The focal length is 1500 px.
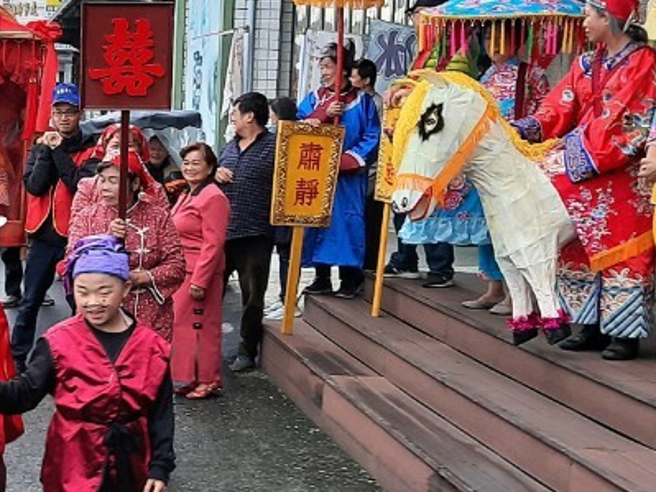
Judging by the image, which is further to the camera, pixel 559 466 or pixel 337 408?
pixel 337 408

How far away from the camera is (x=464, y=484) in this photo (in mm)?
6095

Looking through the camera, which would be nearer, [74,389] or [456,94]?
[74,389]

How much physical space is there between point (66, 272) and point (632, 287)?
2897mm

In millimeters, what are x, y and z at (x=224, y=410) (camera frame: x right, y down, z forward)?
(-595, 945, 8680)

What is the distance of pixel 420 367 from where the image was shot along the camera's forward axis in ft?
25.5

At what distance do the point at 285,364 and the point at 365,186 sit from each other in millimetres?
1444

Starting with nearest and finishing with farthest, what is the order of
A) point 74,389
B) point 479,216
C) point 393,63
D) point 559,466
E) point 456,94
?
point 74,389 → point 559,466 → point 456,94 → point 479,216 → point 393,63

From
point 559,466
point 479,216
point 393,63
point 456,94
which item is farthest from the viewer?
point 393,63

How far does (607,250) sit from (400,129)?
1139mm

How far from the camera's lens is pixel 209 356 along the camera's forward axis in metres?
8.97

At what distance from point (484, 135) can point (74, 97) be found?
380 cm

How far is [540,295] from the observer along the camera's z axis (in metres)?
7.21

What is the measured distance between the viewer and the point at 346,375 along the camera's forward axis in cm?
850

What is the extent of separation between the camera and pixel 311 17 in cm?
1499

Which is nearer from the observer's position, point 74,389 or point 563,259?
point 74,389

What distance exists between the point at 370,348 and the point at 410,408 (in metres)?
1.28

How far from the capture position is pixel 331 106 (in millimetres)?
9888

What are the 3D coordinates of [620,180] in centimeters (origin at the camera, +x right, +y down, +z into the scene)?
(125, -29, 690)

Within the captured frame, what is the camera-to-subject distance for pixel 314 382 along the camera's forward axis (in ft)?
28.4

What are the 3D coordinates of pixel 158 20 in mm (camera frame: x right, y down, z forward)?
(-871, -1169, 7758)

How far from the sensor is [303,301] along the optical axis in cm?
1052

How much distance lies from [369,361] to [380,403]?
43.2 inches
